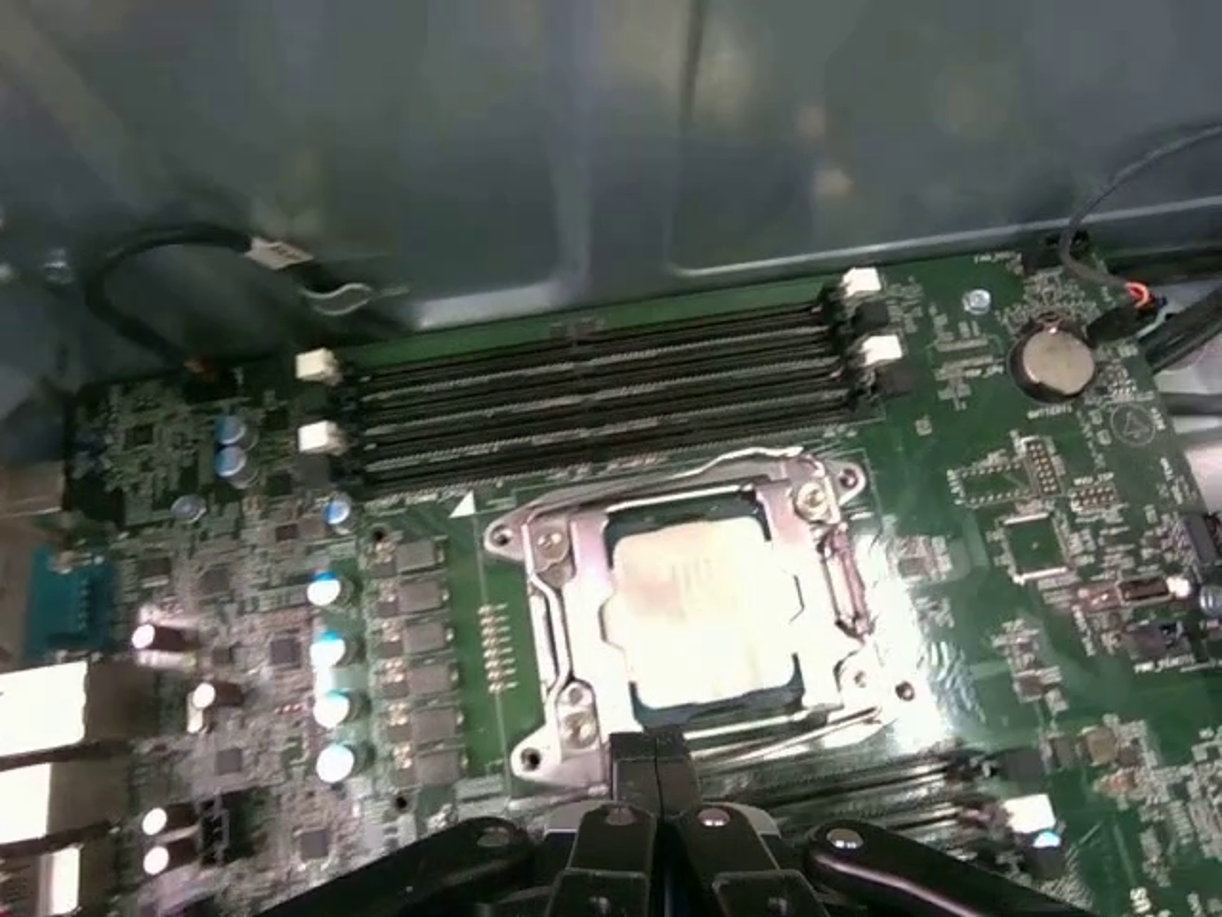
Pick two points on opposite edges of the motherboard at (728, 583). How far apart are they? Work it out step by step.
Physical size ≈ 29.0 cm
Edges: (104, 583), (1209, 583)
Size in the image = 1209 - 104 = 1105 px
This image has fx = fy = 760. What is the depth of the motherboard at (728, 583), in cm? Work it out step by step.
Depth = focal length × physical size / size in the image = 760 × 29.0 / 1105 = 19.9 cm
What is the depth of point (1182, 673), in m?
0.191
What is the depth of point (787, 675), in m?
0.183
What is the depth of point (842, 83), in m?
0.154
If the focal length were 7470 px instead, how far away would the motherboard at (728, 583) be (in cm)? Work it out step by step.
Depth = focal length × physical size / size in the image = 7470 × 29.0 / 1105 = 196.0 cm
